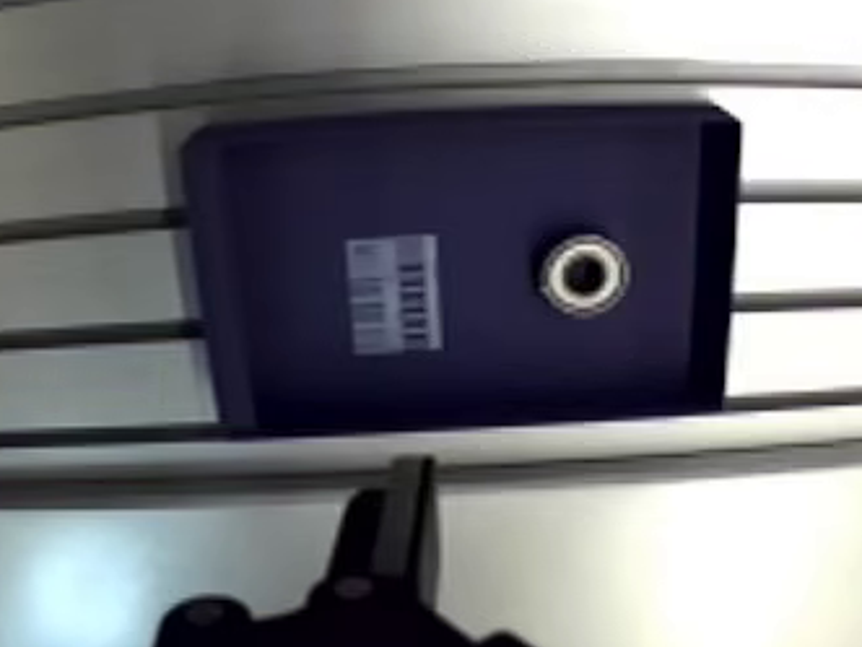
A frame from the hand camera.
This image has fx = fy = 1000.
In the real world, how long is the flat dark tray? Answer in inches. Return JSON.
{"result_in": 8.3}
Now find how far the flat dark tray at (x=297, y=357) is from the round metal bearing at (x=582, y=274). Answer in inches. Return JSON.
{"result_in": 4.9}
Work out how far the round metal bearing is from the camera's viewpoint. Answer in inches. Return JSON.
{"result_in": 15.9}
